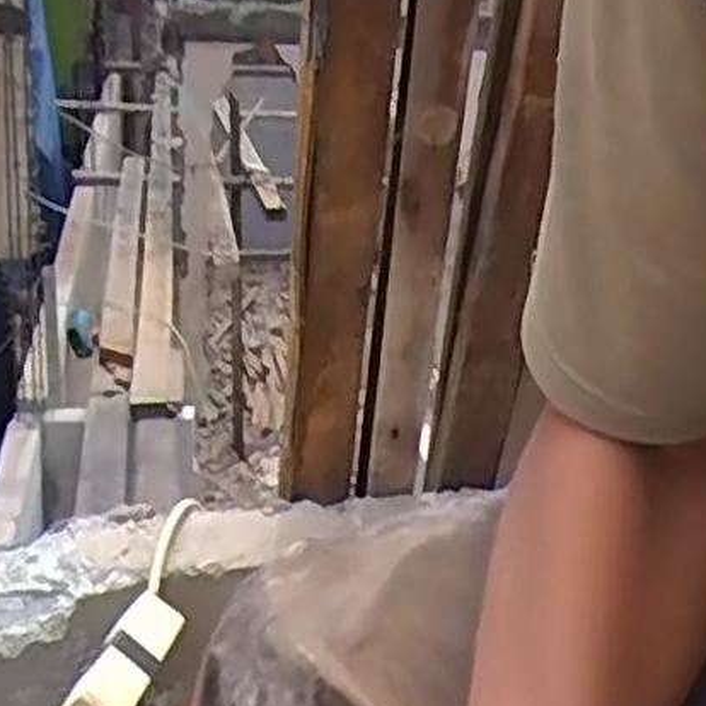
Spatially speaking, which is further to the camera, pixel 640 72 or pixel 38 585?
pixel 38 585

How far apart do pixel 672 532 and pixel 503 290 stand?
486 mm

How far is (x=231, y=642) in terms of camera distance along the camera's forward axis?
20.18 inches

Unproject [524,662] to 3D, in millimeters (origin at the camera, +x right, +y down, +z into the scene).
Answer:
(63, 113, 403)

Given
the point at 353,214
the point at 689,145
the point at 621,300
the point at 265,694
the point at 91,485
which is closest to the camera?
the point at 689,145

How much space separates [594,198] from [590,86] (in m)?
0.037

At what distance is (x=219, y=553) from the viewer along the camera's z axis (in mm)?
922

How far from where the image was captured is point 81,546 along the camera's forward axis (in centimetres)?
92.6

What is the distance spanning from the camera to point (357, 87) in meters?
0.776

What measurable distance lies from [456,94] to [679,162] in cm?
47.3

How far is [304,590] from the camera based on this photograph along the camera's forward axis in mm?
500

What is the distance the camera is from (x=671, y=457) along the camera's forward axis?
425mm

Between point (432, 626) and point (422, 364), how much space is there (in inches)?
18.48

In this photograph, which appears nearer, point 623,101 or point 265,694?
point 623,101

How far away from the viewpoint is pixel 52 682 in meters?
0.923

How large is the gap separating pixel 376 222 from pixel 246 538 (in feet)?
0.960

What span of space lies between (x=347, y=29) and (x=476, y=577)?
42.0 centimetres

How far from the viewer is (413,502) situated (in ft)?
3.420

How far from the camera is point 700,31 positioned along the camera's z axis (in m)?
0.290

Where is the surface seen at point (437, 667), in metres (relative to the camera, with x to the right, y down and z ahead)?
(0.036, 0.133, 0.467)

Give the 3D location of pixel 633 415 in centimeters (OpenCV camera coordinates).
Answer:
(10.3, 2.3, 40.1)

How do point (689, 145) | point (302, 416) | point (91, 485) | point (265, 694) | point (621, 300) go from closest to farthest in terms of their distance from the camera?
point (689, 145)
point (621, 300)
point (265, 694)
point (302, 416)
point (91, 485)

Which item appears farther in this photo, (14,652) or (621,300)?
(14,652)
